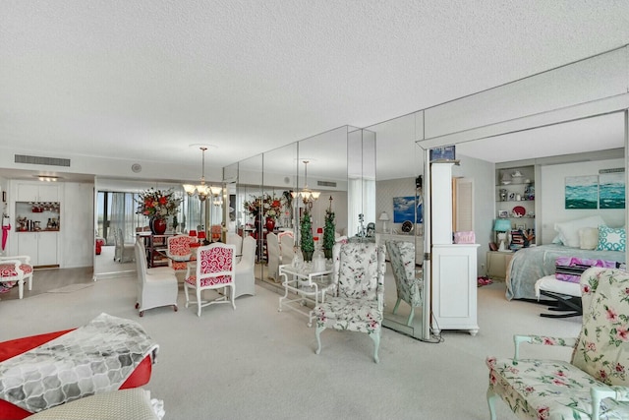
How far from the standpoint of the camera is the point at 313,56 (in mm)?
2166

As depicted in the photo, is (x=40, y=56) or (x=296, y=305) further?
(x=296, y=305)

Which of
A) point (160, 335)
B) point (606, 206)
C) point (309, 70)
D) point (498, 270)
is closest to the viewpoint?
point (309, 70)

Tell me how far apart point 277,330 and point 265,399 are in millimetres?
1327

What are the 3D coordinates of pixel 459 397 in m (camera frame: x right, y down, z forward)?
(1.07, 1.39, 2.19)

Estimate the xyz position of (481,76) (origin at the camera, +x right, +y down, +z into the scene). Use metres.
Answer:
(1.38, -1.11, 2.46)

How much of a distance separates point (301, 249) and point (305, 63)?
107 inches

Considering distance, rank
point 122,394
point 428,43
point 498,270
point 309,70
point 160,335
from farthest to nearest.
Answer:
point 498,270 > point 160,335 > point 309,70 > point 428,43 > point 122,394

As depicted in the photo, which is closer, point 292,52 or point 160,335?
point 292,52

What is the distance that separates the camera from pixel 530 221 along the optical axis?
216 inches

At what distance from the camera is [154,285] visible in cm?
403

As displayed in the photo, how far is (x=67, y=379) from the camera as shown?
1.30 m

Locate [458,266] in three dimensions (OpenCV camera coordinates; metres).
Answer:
(1.63, 0.64, 3.37)

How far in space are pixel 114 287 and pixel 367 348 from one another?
4.96 meters

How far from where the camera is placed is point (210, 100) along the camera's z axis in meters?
3.03

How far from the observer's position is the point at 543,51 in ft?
6.82

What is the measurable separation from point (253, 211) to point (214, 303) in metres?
2.31

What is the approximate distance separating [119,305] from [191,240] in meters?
1.61

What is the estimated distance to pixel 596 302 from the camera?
1781 millimetres

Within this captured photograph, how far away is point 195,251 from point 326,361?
11.0 feet

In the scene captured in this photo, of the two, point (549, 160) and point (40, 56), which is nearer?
point (40, 56)

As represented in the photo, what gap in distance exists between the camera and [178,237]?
218 inches

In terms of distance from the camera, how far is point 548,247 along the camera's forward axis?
4.73 meters
